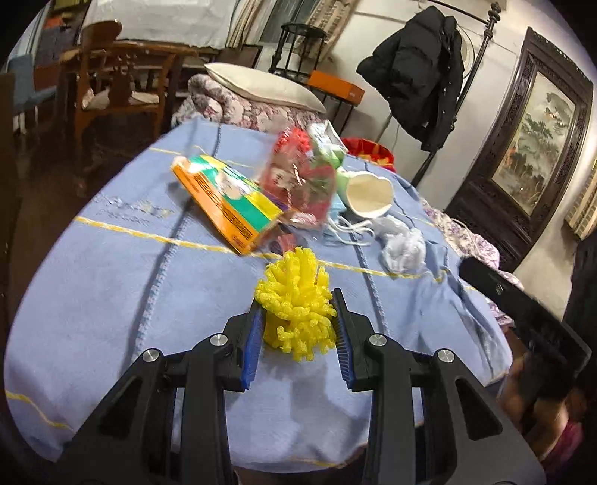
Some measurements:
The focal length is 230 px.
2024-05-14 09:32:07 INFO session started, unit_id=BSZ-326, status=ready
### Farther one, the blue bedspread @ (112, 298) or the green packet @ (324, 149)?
Comparing how far the blue bedspread @ (112, 298) and the green packet @ (324, 149) are from the camera, the farther is the green packet.

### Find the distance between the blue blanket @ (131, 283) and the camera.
The blue blanket @ (131, 283) lies at roughly 11.3 cm from the camera.

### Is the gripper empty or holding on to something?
It is closed around a bumpy yellow object.

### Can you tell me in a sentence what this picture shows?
A black two-fingered gripper holds a bumpy yellow object over a blue cloth with assorted items on it, in a room with wooden furniture and a hanging dark jacket.

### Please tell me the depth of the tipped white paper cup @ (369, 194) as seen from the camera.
The image puts the tipped white paper cup @ (369, 194) at a depth of 24.7 cm.

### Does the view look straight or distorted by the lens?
Distorted, with a wide-angle look

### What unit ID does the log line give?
BSZ-326

